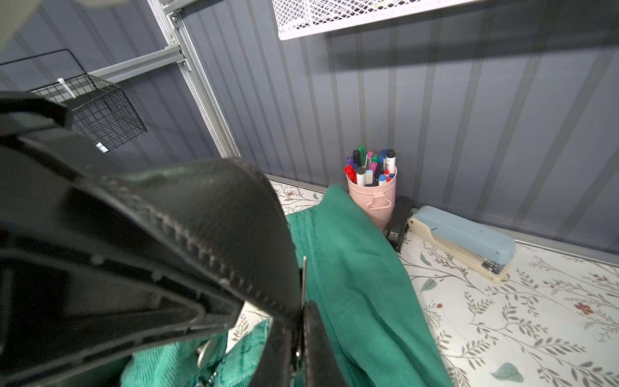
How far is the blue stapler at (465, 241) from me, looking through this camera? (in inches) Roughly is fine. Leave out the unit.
14
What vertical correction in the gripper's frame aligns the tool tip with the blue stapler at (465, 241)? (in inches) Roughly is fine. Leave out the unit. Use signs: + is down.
5
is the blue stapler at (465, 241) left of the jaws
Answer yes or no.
No.
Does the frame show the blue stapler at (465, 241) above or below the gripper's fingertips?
Above.
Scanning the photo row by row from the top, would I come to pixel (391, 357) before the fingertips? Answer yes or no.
No.
